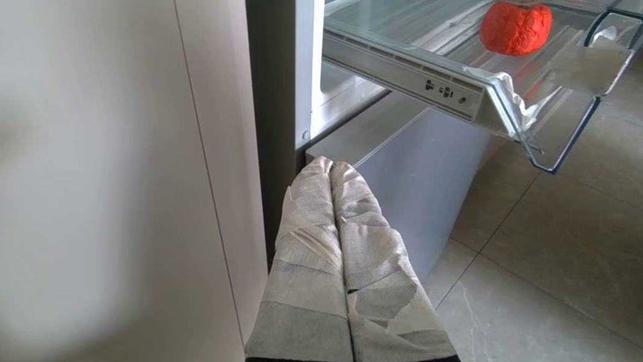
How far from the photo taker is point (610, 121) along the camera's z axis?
169.5cm

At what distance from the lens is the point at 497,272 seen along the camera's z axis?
1.222 m

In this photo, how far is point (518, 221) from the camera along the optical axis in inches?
53.14

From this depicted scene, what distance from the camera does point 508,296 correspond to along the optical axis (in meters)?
1.170

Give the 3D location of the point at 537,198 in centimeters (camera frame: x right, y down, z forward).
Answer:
(73.1, 6.1, 142.1)

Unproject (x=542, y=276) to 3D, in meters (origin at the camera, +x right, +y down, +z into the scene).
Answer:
(0.644, 0.282, 1.217)

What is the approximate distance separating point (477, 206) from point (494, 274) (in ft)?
0.839

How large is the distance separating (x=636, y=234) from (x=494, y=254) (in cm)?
46.5

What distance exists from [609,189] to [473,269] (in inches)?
24.76

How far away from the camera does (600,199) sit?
1421 mm

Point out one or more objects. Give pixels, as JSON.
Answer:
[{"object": "drawer", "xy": [556, 149]}]

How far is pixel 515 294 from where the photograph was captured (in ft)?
3.849

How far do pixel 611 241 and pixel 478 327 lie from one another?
557 millimetres

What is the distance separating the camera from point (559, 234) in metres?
1.319

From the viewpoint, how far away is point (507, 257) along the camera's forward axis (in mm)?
1260
